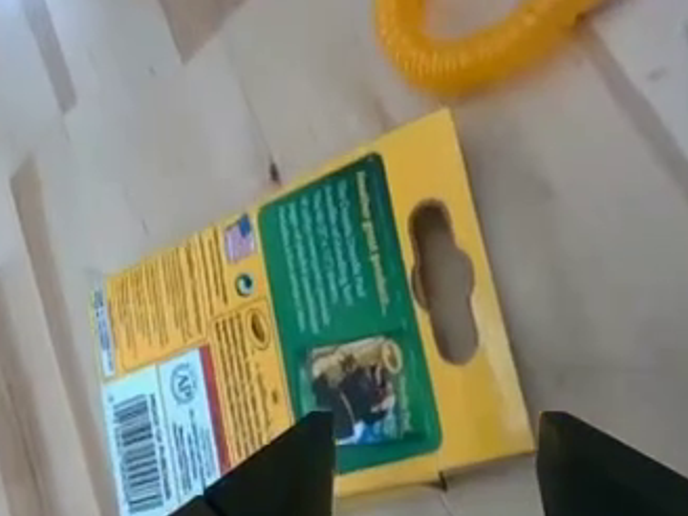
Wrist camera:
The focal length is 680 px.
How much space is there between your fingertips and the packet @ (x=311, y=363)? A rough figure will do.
approx. 0.04m
